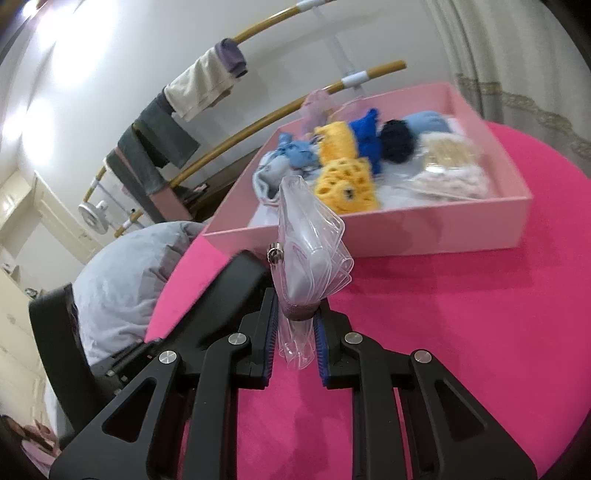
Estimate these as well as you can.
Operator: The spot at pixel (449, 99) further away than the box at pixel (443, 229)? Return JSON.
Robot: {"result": true}
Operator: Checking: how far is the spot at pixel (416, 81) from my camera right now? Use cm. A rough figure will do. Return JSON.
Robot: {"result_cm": 110}
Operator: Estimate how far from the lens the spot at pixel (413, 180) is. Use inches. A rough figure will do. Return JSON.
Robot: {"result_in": 6}
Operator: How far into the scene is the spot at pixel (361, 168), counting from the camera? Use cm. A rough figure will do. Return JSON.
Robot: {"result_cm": 18}
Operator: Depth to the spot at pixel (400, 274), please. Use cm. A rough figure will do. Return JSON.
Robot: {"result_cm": 14}
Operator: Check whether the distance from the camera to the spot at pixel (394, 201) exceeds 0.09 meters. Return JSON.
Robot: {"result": true}
